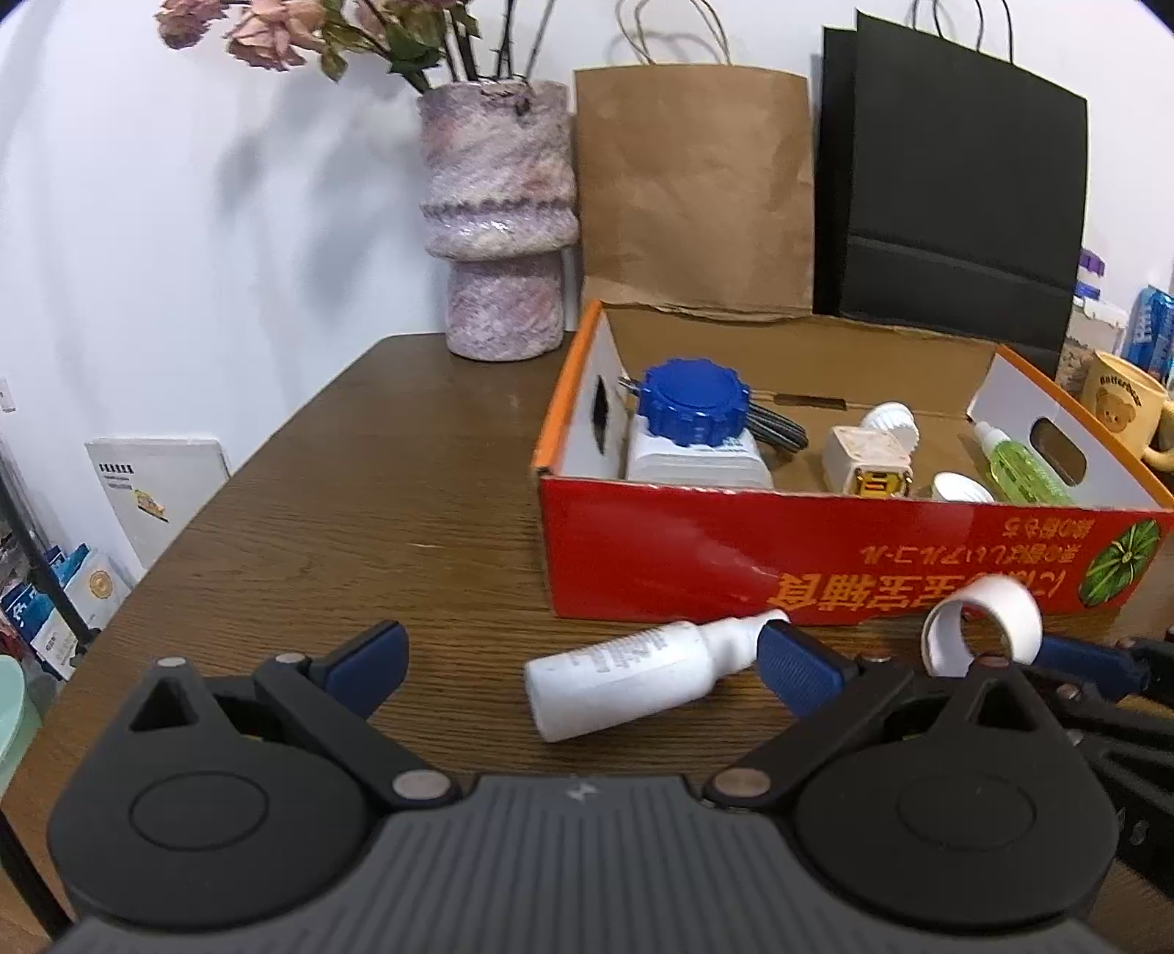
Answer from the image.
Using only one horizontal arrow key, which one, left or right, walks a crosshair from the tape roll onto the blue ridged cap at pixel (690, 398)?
Left
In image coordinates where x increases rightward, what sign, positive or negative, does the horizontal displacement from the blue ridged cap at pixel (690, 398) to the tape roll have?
Positive
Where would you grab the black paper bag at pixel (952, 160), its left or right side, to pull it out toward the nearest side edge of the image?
Right
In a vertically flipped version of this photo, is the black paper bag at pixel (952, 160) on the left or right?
Right
